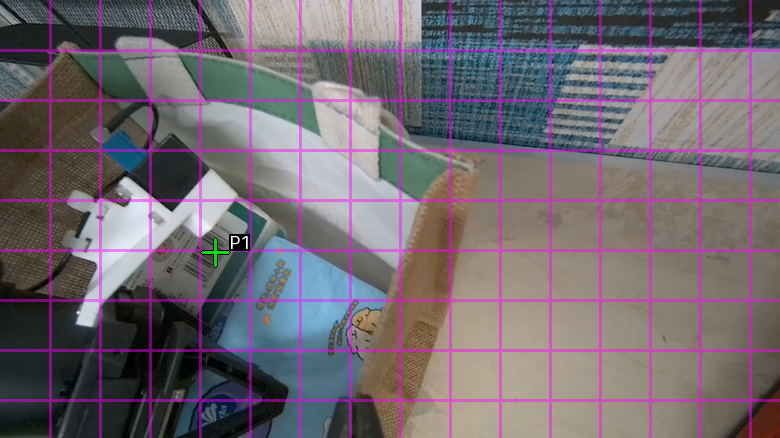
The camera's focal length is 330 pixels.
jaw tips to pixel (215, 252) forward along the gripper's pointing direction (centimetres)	14.1
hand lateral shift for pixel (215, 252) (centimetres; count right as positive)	-10.1
